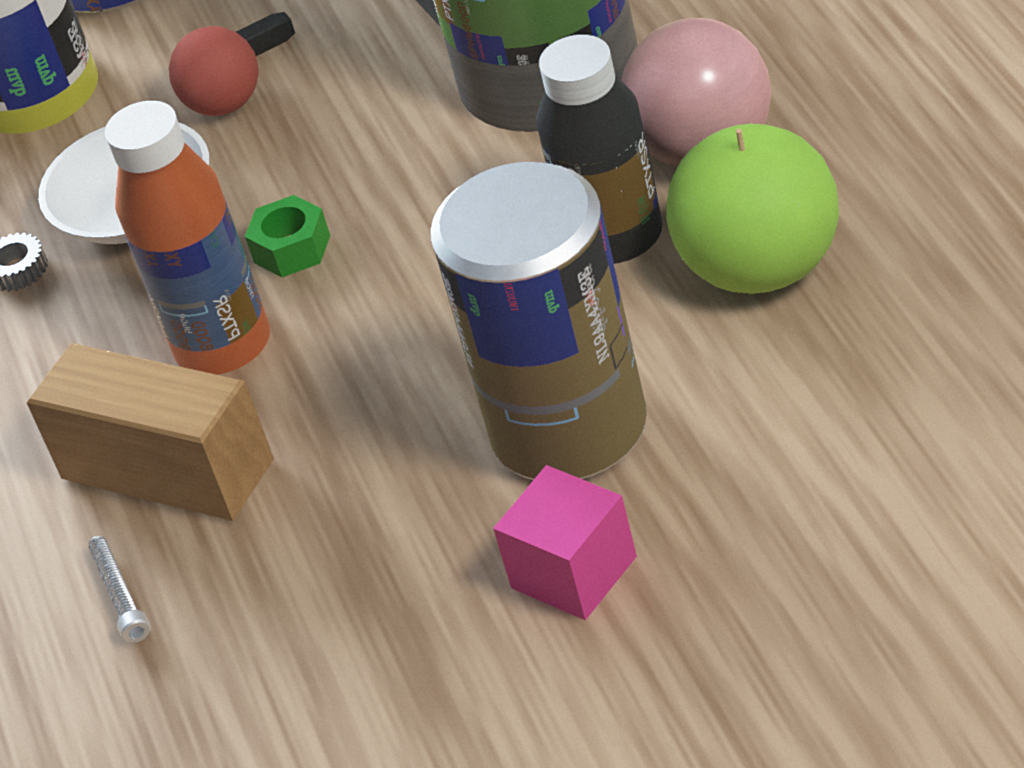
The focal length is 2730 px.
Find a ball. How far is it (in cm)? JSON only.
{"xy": [695, 84], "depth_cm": 117.7}
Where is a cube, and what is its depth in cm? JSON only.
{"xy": [565, 542], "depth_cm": 103.7}
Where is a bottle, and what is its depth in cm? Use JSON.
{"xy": [184, 243], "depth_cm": 113.9}
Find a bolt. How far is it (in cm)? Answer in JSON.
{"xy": [119, 593], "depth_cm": 110.0}
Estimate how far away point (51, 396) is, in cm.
112.8
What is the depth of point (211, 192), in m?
1.139
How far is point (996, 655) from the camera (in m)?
1.006
